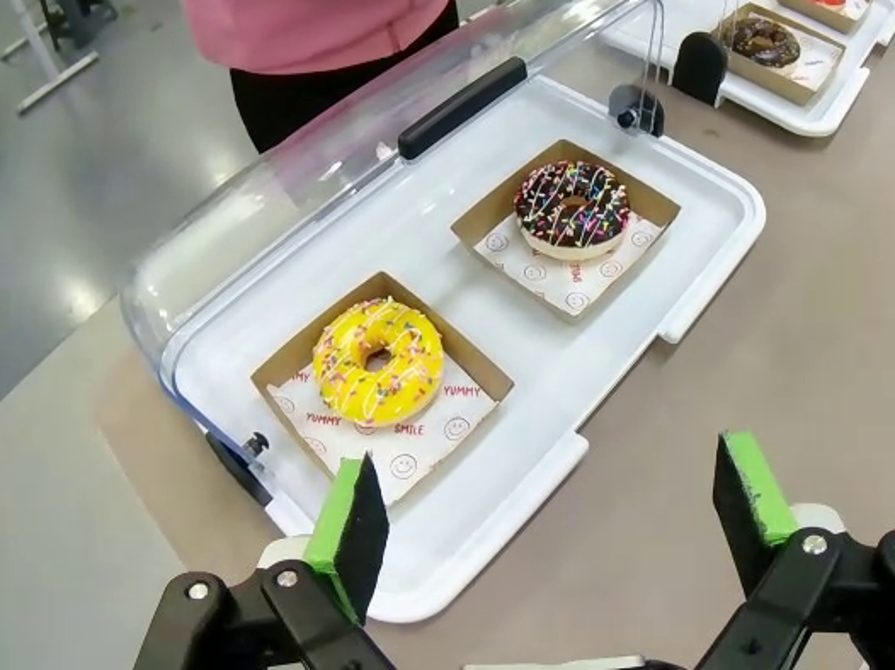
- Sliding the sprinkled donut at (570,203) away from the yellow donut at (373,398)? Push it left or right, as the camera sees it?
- Right.
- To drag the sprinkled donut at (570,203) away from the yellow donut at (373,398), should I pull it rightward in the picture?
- Yes.
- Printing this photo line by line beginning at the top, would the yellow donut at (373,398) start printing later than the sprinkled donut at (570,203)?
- Yes.
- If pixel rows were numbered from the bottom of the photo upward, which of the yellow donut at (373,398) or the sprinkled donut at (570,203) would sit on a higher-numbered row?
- The sprinkled donut.
